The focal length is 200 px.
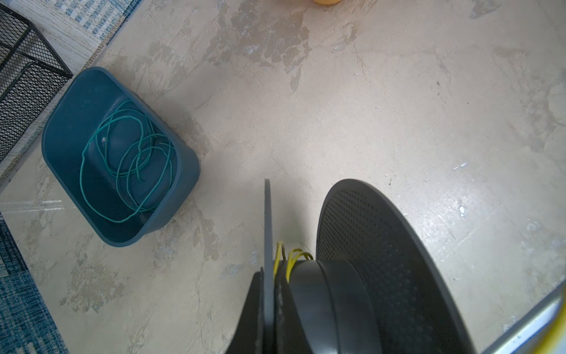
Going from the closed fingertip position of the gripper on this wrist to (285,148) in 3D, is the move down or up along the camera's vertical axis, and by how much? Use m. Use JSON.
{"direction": "up", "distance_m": 0.081}

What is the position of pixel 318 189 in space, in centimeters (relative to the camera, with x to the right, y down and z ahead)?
(6.4, 2.4, 27.4)

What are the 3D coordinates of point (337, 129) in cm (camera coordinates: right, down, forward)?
(9.1, -5.3, 27.5)

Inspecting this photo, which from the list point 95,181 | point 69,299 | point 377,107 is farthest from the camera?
point 69,299

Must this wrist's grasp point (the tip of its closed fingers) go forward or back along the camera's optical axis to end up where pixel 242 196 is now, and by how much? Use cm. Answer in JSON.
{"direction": "forward", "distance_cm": 20.4}

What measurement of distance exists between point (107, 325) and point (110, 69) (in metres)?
0.428

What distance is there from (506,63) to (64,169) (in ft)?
2.037

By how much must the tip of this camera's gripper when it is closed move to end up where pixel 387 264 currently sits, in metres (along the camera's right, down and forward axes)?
(0.058, -0.008, 0.003)

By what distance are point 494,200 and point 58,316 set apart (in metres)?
0.688

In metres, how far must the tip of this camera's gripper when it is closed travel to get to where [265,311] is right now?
0.028

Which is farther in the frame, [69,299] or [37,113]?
[69,299]

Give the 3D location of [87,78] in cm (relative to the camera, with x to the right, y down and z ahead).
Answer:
(-28.5, -13.4, 30.5)

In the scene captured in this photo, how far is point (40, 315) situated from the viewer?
0.403m

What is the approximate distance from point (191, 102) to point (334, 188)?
0.278 meters

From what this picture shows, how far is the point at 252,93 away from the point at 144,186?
229 millimetres

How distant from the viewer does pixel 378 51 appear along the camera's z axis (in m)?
0.272

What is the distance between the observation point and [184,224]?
0.315m

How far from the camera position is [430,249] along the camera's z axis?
239mm

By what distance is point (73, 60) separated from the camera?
1.284 ft

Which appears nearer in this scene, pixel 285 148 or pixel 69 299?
pixel 285 148

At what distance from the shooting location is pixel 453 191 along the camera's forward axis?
239 mm

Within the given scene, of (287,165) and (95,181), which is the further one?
(95,181)

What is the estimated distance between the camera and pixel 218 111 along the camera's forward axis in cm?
31.8

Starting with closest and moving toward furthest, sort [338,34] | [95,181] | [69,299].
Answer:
[338,34]
[95,181]
[69,299]

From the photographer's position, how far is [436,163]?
9.67 inches

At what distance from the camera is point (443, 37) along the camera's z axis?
256 mm

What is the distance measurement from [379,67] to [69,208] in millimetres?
573
